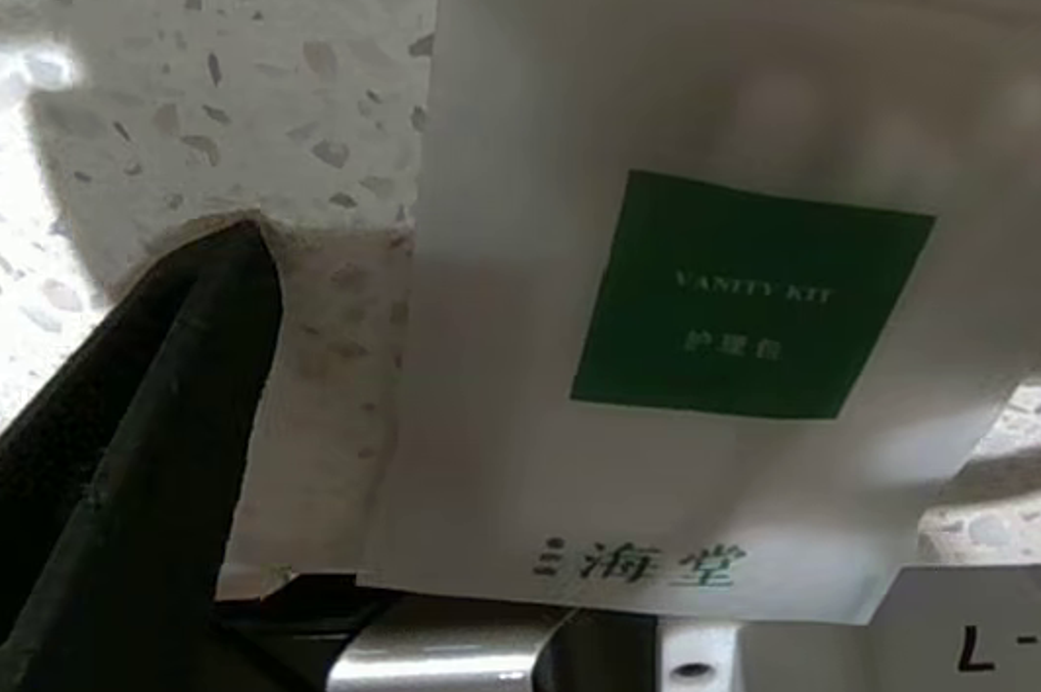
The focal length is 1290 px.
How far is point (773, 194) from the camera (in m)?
0.123
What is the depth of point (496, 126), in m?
0.117
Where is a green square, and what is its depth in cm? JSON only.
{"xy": [748, 292], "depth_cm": 13.2}
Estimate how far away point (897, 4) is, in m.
0.109
